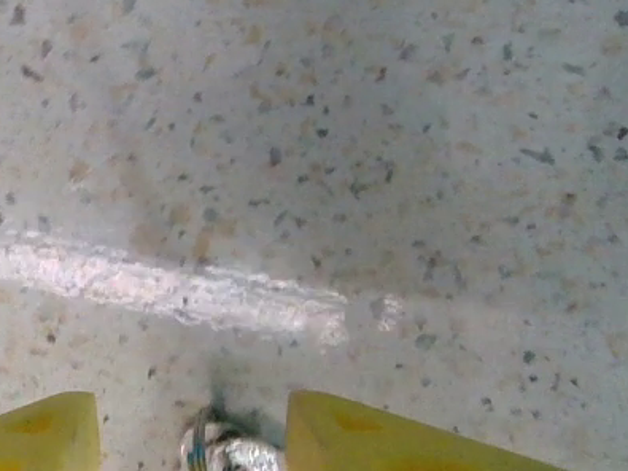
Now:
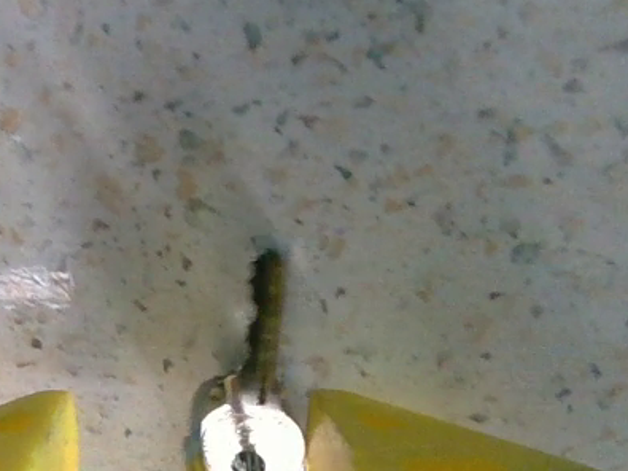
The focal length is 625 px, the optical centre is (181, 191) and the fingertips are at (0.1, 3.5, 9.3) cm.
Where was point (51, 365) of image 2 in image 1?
[59, 355]
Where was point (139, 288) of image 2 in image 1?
[146, 311]
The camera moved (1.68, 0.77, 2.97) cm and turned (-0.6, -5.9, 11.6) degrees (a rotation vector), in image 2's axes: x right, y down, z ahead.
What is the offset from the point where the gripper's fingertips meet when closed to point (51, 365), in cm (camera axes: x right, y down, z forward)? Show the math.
In image 1: (59, 355)
Lens distortion: small
Corrected for the turn = (59, 355) rotated by (0.6, 5.9, -11.6) degrees = (159, 361)
Disparity in x = 159 - 51 = 108 px
Pixels from centre = 159 - 181 = -22 px
Depth = (focal length * move right - pixels from centre * move ahead) / disparity = (625 * 1.68 - (-22) * 2.97) / 108 = (1050 - (-65.34)) / 108 = 1115.34 / 108 = 10.3 cm
Right of the camera = (x - centre x) * depth / focal length = (51 - 181) * 10.3 / 625 = -2.1 cm
Down from the camera = (y - centre y) * depth / focal length = (365 - 191) * 10.3 / 625 = 2.9 cm
From the fingertips = (right, down, depth) - fingertips = (-2.1, 2.9, 10.3) - (0.1, 3.5, 9.3) = (-2.2, -0.6, 1.0) cm
Between the fingers? maybe
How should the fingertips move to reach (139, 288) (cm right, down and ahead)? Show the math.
In image 1: (146, 311)
Lens distortion: small
Corrected for the turn = (146, 311) rotated by (0.6, 5.9, -11.6) degrees = (234, 303)
Disparity in x = 234 - 139 = 95 px
Pixels from centre = 234 - 181 = 53 px
Depth = (focal length * move right - pixels from centre * move ahead) / disparity = (625 * 1.68 - 53 * 2.97) / 95 = (1050 - 157.41) / 95 = 892.59 / 95 = 9.4 cm
Right of the camera = (x - centre x) * depth / focal length = (139 - 181) * 9.4 / 625 = -0.6 cm
Down from the camera = (y - centre y) * depth / focal length = (288 - 191) * 9.4 / 625 = 1.5 cm
From the fingertips = (right, down, depth) - fingertips = (-0.6, 1.5, 9.4) - (0.1, 3.5, 9.3) = (-0.7, -2.0, 0.1) cm
Between the fingers? maybe
